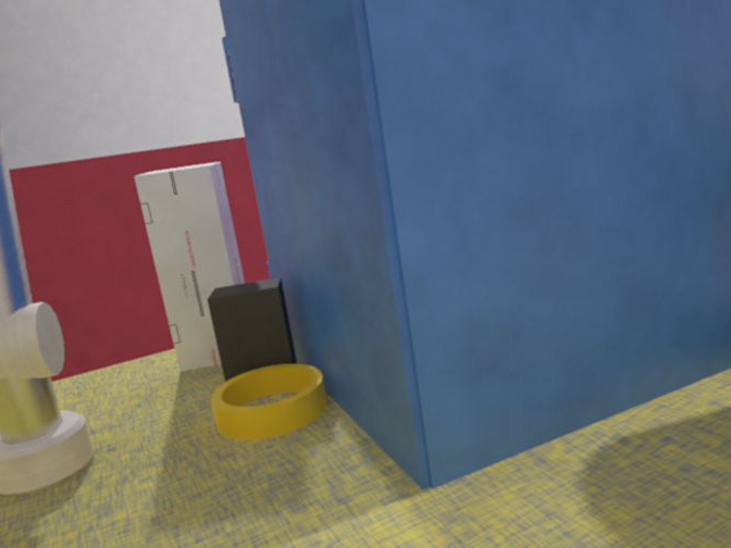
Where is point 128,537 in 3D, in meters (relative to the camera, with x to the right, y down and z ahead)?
(-0.144, 0.161, 0.389)

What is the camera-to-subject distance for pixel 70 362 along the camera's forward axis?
1.02 m

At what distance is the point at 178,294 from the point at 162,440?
179mm

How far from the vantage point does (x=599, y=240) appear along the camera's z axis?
40.6 centimetres

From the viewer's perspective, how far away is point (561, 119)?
379 mm

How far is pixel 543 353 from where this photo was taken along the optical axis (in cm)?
40.2

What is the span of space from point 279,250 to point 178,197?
0.387 feet

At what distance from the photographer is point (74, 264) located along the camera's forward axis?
1.00 m

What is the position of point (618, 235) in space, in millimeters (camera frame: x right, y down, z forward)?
(169, -26, 411)

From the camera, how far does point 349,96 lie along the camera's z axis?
35.2 cm

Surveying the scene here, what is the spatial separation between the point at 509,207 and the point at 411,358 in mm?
109

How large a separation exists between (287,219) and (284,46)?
15.1 cm

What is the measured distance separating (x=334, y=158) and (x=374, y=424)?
18.9cm

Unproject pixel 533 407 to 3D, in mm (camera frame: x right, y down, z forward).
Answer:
(111, 88, 406)

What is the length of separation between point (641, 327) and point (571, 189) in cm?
11.9

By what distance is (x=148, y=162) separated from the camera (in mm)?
1023

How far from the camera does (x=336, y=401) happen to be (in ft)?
1.73

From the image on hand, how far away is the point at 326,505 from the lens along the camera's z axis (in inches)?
15.26
